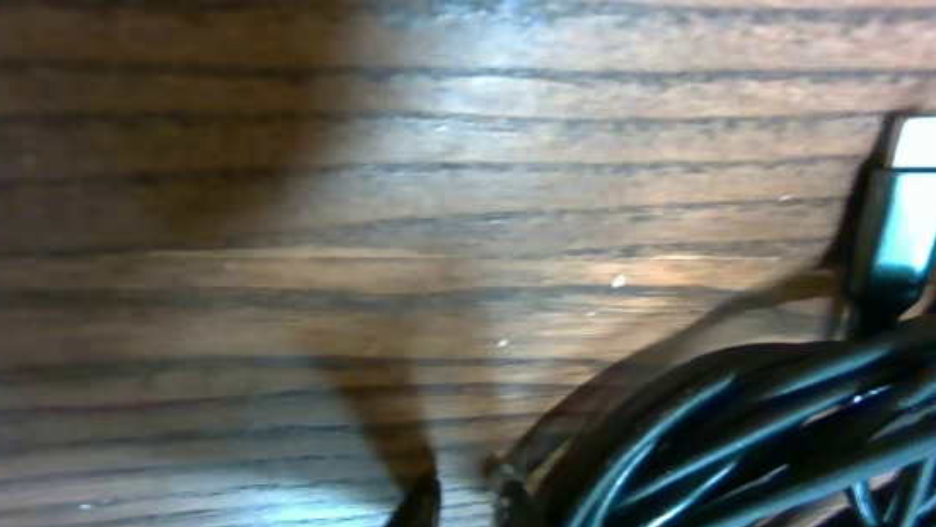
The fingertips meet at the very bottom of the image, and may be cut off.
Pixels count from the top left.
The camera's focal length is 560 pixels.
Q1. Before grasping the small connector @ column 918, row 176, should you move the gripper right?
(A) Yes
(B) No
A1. A

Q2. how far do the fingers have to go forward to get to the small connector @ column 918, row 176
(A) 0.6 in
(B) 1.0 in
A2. A

